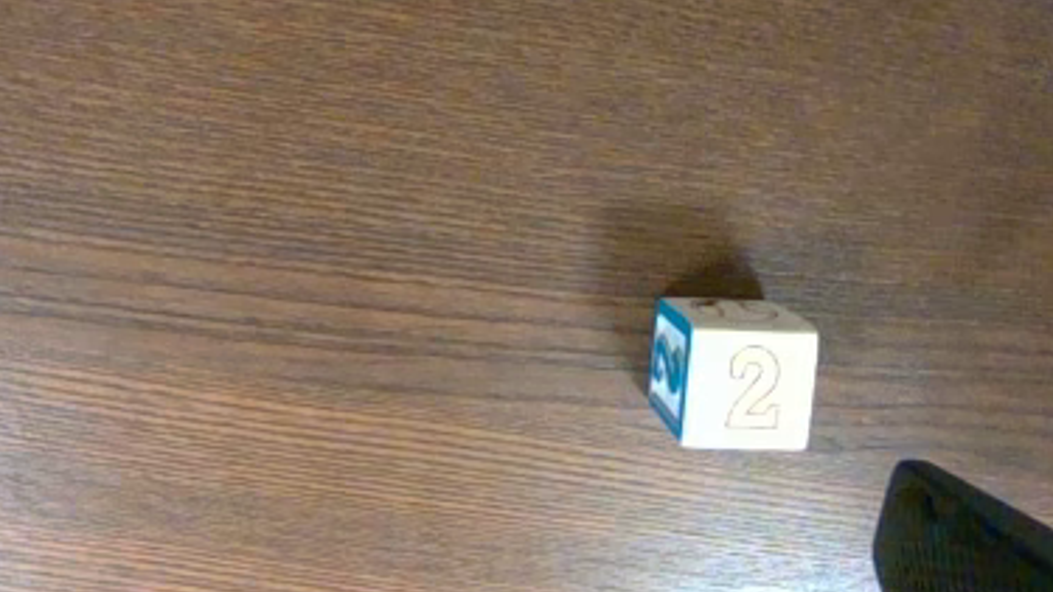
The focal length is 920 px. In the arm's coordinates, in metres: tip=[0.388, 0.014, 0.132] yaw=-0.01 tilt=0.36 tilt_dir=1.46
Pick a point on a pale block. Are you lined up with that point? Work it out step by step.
Pale block: pixel (731, 363)
Where the gripper would land: (412, 275)
Gap right in the picture ≈ 0.073 m
Gap up in the picture ≈ -0.015 m
Picture right, in the arm's axes = (cos(yaw), sin(yaw)) = (cos(-0.01), sin(-0.01)) = (1.000, -0.010)
Picture up, in the arm's axes = (-sin(yaw), cos(yaw)) = (0.010, 1.000)
Move = gap right · picture right + gap up · picture up = 0.073 · (1.000, -0.010) + (-0.015) · (0.010, 1.000) = (0.073, -0.016) m
Target = tip + move = (0.388, 0.014) + (0.073, -0.016) = (0.461, -0.002) m
Distance to move = √(0.073² + (-0.016)²) = 0.075 m
Lined up (within 0.02 m)? 0.075 ≥ 0.02, so no
